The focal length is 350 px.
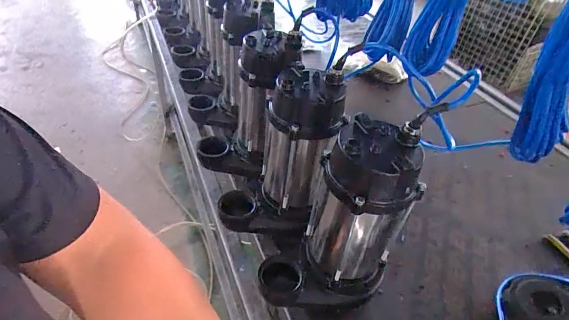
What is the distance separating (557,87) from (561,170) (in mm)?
635

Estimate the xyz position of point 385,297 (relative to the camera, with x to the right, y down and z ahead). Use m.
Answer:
(0.190, 0.260, 0.665)

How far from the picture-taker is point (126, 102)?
265.6 cm

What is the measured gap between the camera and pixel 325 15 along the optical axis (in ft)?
3.047

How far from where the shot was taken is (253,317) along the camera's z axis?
2.021 feet

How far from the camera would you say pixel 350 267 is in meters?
0.542

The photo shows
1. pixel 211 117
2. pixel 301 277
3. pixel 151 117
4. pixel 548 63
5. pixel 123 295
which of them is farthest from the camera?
pixel 151 117

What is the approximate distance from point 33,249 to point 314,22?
3.216 feet

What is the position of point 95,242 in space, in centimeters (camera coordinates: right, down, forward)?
(-16.2, 7.1, 30.0)

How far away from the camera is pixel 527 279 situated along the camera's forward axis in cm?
63.8

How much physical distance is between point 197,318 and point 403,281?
0.482m

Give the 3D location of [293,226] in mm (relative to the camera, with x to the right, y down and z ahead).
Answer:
(16, 124, 655)

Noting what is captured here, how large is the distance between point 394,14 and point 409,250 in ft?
1.551

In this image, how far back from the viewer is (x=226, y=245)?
717 millimetres

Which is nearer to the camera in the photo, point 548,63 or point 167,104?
point 548,63

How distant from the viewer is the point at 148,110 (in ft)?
8.391

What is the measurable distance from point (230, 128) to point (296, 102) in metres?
0.390

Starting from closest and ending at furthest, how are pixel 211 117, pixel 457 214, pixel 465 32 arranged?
pixel 465 32, pixel 457 214, pixel 211 117

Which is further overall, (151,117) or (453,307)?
(151,117)

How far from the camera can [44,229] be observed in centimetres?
26.4

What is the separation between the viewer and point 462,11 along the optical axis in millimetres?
577

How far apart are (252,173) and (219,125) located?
0.198 metres
